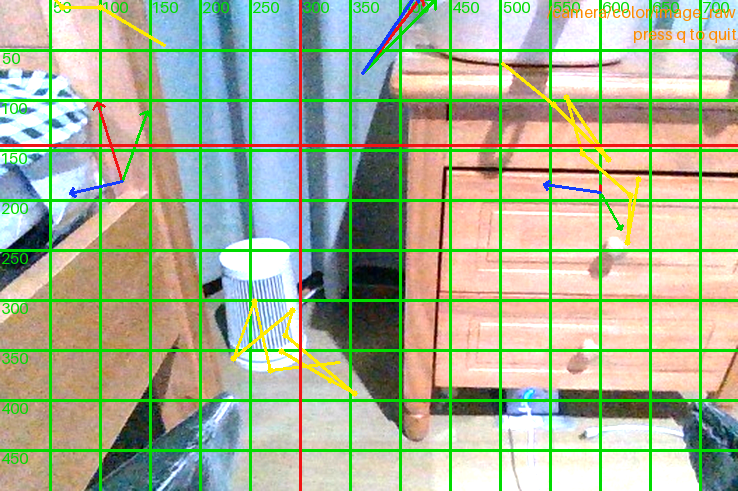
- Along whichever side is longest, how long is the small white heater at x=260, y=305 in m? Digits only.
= 0.229
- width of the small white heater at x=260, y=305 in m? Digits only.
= 0.123
